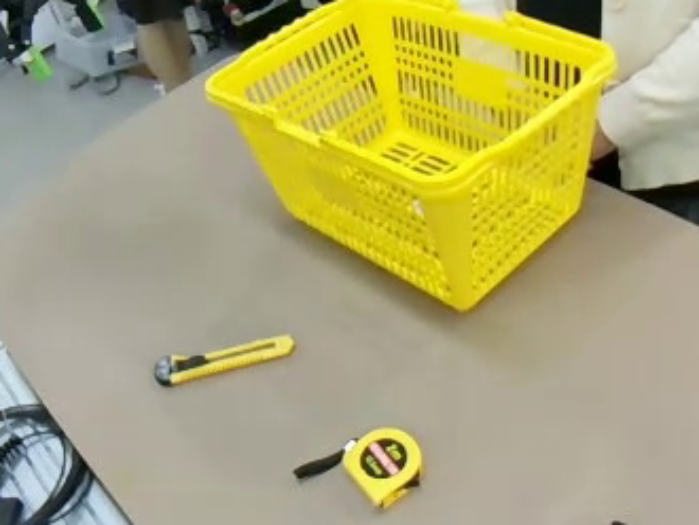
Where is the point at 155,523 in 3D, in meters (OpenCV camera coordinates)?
(-0.169, 0.225, 0.625)

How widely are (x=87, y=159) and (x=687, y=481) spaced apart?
94.1 centimetres

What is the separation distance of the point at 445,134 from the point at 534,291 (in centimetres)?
26.2

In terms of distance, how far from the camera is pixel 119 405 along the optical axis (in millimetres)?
738

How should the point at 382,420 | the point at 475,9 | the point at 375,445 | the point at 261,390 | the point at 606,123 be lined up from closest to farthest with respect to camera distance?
1. the point at 375,445
2. the point at 382,420
3. the point at 261,390
4. the point at 606,123
5. the point at 475,9

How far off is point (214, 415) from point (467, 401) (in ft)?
0.770

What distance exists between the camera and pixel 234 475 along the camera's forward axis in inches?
25.47

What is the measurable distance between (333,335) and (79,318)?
0.319m

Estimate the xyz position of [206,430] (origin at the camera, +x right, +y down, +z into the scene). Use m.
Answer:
(-0.133, 0.155, 0.690)

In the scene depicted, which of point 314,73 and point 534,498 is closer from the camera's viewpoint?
point 534,498

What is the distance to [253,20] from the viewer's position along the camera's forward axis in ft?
10.773

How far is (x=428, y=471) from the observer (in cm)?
60.6

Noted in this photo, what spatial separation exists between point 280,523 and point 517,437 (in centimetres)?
20.8

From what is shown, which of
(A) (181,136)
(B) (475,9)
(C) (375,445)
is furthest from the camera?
(A) (181,136)

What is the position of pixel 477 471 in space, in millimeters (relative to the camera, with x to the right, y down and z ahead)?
(104, 167, 597)

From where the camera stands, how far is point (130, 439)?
70.1 cm

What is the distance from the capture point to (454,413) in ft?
2.109

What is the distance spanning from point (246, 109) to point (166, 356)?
0.265 metres

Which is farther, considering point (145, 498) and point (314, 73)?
point (314, 73)

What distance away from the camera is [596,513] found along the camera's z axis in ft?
1.787

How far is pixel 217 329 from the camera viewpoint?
784 millimetres

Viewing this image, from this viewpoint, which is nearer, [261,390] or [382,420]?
[382,420]

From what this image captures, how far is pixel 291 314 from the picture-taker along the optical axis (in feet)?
2.547
